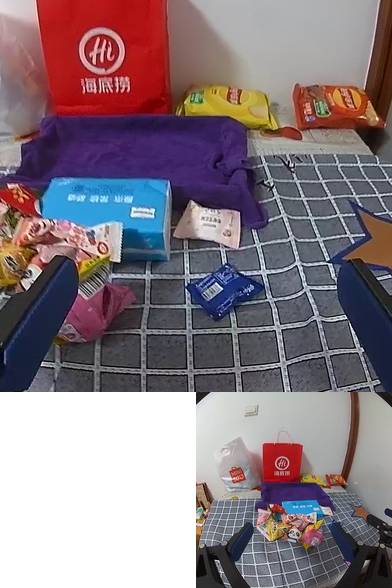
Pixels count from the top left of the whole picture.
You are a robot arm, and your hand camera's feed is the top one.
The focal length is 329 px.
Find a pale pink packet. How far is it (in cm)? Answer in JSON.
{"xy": [210, 225], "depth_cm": 39.0}
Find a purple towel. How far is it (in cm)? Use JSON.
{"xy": [138, 147], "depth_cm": 54.8}
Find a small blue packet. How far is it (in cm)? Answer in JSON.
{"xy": [223, 288], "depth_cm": 31.9}
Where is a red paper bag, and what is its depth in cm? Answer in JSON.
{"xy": [106, 52], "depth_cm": 53.0}
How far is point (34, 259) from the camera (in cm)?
28.6
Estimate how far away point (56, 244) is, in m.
0.306
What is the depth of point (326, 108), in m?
0.633
